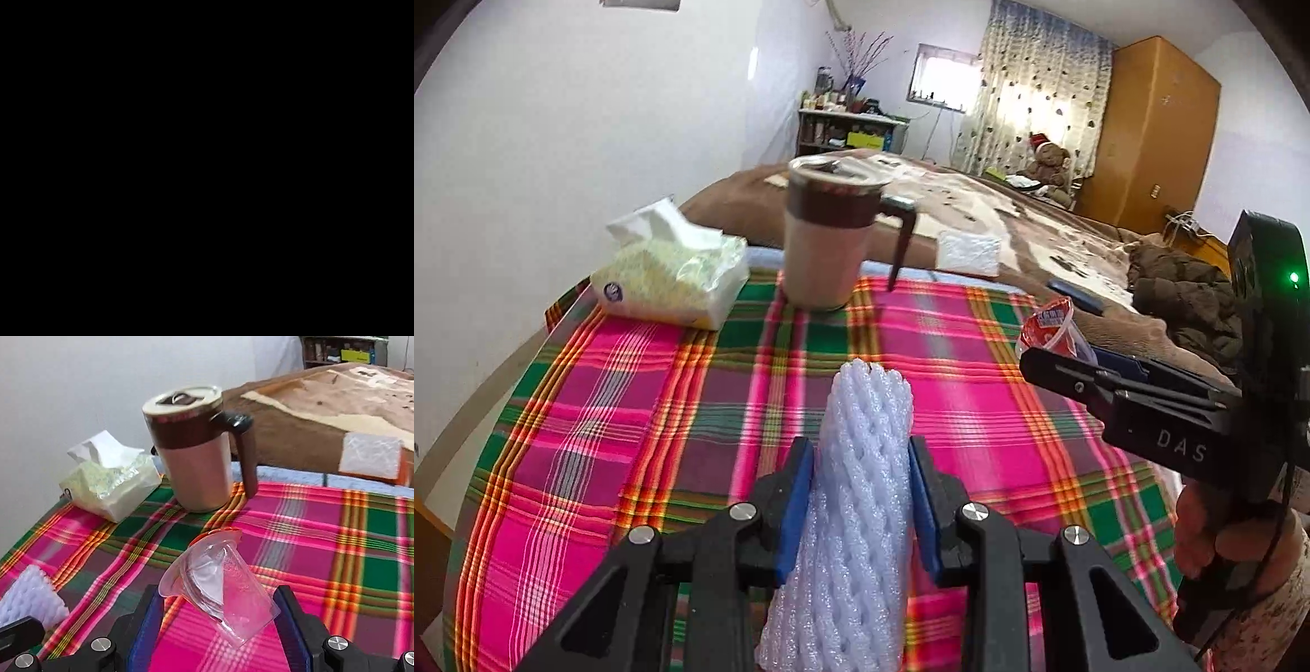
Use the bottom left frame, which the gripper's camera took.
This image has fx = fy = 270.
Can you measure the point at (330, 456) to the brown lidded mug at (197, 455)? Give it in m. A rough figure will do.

Straight line: 0.32 m.

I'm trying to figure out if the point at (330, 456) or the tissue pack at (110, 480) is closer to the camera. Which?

the tissue pack at (110, 480)

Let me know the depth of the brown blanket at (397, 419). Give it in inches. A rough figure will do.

Approximately 24 in.

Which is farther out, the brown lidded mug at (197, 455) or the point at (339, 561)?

The more distant is the brown lidded mug at (197, 455).

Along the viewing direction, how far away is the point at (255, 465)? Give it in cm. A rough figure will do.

The camera is 27 cm from the point at (255, 465).

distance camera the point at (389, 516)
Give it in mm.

240 mm from the camera.

